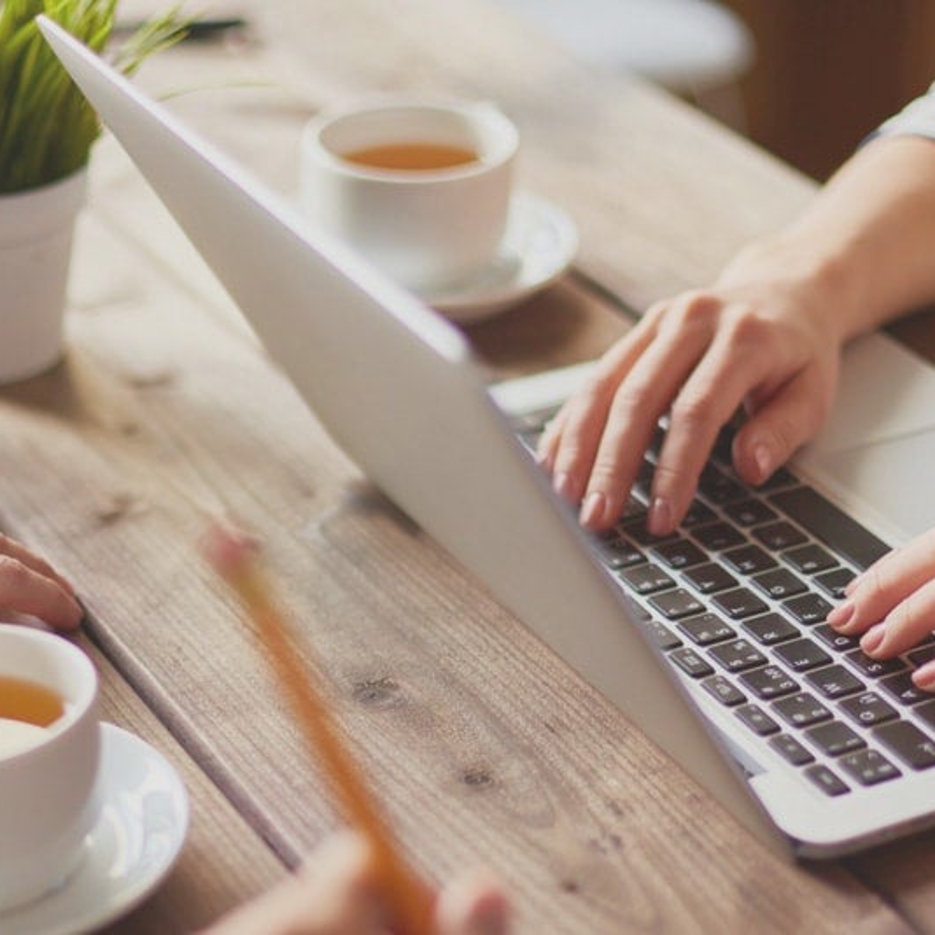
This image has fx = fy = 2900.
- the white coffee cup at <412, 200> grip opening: 9 centimetres
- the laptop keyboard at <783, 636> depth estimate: 103 centimetres
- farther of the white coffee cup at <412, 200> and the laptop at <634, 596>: the white coffee cup
